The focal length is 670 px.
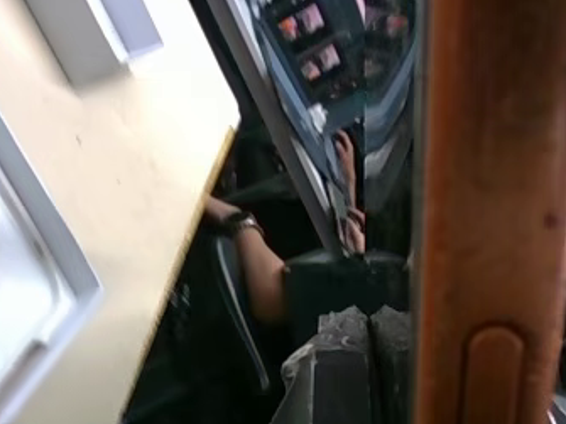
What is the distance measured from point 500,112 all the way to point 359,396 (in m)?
0.036

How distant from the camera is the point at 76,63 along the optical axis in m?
0.315

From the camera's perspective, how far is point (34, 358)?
183 mm

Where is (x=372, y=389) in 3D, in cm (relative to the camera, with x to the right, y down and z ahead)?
(1.0, 1.9, 7.1)

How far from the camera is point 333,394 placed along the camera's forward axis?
0.232 ft

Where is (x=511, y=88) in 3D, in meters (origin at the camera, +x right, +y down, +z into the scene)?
(0.016, -0.009, 0.048)

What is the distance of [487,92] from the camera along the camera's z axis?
4.8cm

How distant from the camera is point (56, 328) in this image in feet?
0.653

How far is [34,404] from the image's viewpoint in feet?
0.581

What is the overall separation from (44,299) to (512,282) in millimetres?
174

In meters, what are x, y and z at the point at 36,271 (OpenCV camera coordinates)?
(-0.073, 0.018, 0.200)

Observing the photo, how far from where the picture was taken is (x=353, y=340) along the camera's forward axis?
83 mm

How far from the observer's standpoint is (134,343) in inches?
9.70

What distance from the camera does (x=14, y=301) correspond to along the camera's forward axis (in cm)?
18.6
